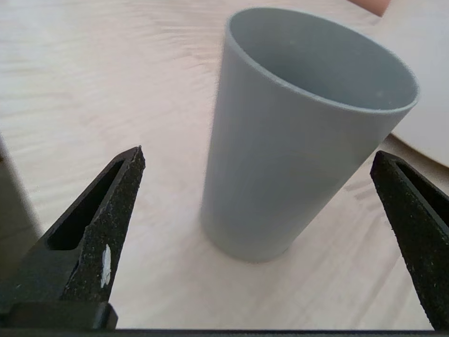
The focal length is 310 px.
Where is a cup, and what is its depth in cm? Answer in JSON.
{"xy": [291, 138], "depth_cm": 11.6}
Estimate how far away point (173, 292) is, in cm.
16.6
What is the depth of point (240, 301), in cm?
17.0
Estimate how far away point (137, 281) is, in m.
0.166
